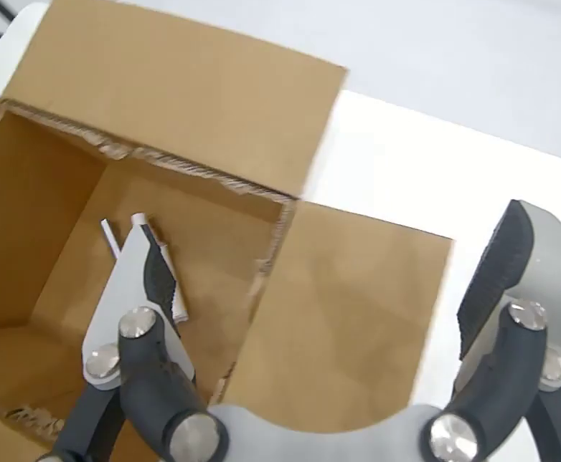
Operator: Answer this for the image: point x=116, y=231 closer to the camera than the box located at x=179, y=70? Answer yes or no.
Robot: no
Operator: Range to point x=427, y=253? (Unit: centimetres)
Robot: 22.6 cm
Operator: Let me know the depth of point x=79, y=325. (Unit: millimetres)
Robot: 457 mm
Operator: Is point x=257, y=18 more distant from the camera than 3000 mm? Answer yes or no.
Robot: no
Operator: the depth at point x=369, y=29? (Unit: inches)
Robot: 44.8 in
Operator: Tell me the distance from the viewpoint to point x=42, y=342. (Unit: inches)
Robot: 17.5 in
